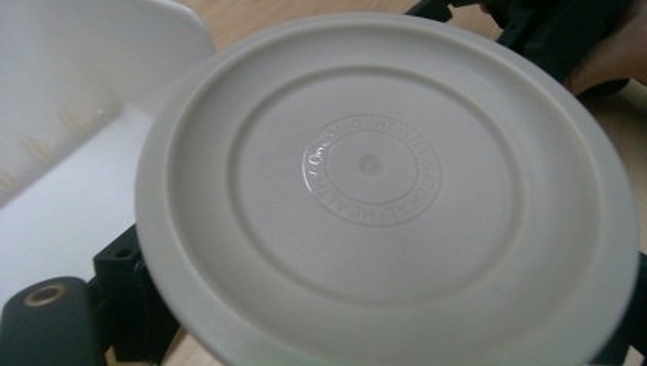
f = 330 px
- Identify the one closer to the camera: the spot at (562, 40) or the white tub seen at (67, 115).
= spot at (562, 40)
- how far away is the spot at (612, 35) from the camera in this shot
I need it in meters. Digits only.
= 0.160
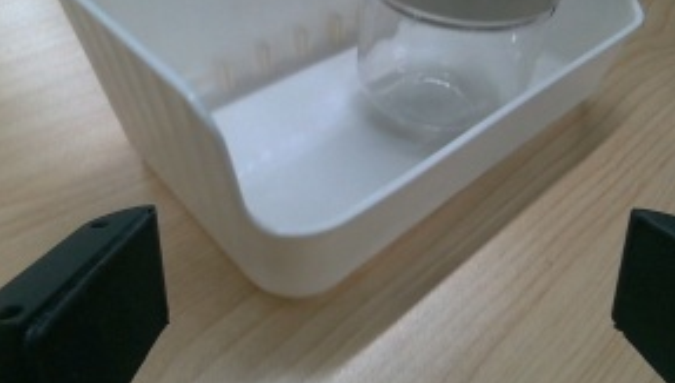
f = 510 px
- Identify the one closer to the camera: the spot at (243, 62) or the jar seen at (459, 22).
= jar seen at (459, 22)
- how far away is the spot at (438, 381) from the camera in this shot
I need it in meters. Digits only.
= 0.168
